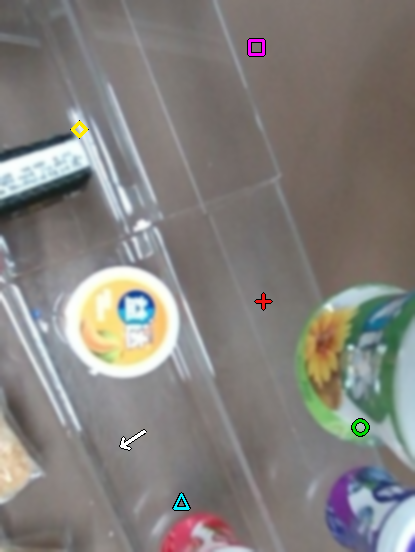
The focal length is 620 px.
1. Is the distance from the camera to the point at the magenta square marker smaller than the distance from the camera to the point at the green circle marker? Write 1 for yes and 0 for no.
0
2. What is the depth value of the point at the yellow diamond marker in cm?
46.9 cm.
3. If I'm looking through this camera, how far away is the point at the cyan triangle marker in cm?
48.0 cm.
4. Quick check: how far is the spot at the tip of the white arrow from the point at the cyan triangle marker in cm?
6.6 cm.
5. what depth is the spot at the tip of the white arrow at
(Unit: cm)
47.0 cm.
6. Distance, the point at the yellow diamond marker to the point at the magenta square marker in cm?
15.6 cm.
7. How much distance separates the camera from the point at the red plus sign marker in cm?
48.5 cm.
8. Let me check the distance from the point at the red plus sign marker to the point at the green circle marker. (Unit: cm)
32.3 cm.
